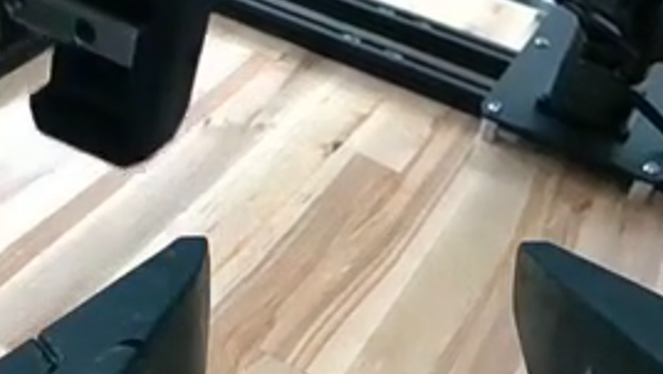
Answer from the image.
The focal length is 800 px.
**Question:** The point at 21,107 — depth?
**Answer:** 534 mm

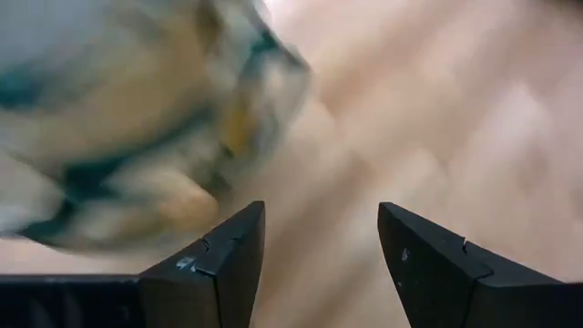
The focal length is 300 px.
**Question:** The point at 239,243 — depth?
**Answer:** 72 mm

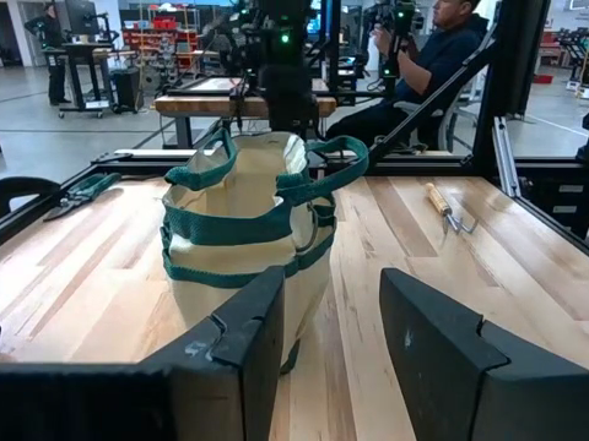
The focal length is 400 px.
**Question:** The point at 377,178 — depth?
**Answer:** 746 mm

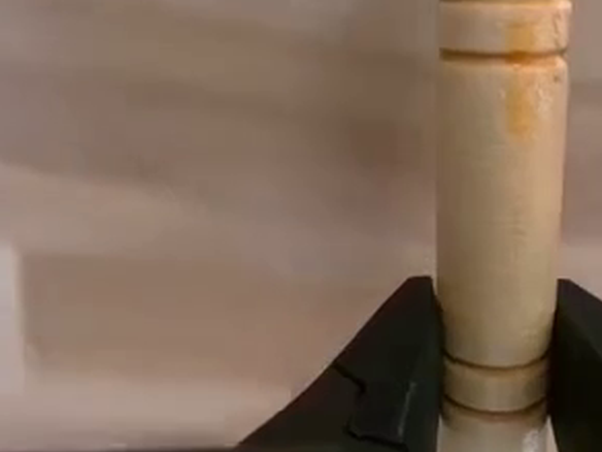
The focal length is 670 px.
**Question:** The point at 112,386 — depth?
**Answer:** 156 mm

